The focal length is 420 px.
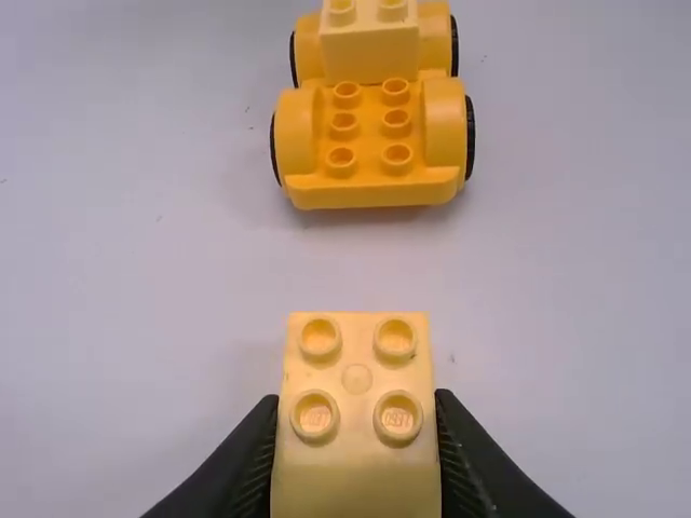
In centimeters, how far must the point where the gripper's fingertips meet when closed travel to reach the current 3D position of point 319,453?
1.5

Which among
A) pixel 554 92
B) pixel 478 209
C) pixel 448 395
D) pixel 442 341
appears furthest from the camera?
pixel 554 92

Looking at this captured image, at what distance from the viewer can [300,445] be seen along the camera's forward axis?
0.08 m

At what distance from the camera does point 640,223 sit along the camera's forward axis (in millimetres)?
126

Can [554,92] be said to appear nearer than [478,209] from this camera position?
No

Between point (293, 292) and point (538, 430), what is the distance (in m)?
0.07

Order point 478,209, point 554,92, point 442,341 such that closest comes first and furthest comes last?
point 442,341, point 478,209, point 554,92

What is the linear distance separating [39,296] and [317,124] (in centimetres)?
10.5

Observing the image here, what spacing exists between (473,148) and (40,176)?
166 millimetres

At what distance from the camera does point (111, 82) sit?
0.20m

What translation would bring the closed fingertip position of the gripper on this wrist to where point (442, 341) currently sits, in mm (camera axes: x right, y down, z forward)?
(23, -14, 18)

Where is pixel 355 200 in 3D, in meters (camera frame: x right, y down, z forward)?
(0.000, -0.019, 0.126)

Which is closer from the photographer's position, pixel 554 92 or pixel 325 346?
pixel 325 346

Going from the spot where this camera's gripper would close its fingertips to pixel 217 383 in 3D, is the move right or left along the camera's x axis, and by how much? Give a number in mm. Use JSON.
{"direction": "left", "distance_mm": 37}

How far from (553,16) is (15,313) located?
0.799 ft

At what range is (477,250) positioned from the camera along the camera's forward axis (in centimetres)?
12.7

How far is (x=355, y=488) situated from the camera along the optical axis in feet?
0.26

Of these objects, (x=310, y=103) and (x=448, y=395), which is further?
(x=310, y=103)

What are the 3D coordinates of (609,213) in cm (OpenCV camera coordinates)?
(7.9, -1.5, 12.9)

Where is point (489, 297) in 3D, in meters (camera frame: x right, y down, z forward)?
(0.038, 0.010, 0.118)

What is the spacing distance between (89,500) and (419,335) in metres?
0.09

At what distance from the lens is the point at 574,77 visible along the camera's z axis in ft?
0.55

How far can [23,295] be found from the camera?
0.443 ft

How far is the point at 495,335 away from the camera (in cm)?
11.2

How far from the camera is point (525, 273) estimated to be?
12.1 centimetres

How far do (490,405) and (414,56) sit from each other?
0.355ft

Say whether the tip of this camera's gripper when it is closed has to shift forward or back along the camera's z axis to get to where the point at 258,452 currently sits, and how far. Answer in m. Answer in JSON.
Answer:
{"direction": "back", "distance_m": 0.025}
